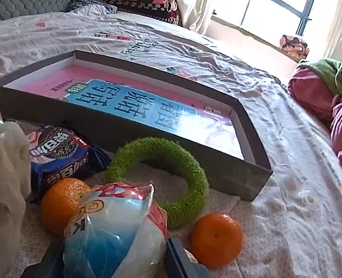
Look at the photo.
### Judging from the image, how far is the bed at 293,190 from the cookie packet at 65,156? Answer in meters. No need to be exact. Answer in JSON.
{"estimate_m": 0.28}

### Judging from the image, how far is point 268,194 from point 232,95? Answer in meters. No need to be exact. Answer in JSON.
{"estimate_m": 0.35}

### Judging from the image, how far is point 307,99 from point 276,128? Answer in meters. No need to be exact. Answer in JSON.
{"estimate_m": 0.56}

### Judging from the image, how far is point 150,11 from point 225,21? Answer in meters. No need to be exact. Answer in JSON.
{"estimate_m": 1.28}

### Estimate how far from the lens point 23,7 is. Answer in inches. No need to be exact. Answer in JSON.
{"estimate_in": 32}

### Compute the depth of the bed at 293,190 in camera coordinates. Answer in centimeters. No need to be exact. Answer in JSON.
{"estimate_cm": 29}

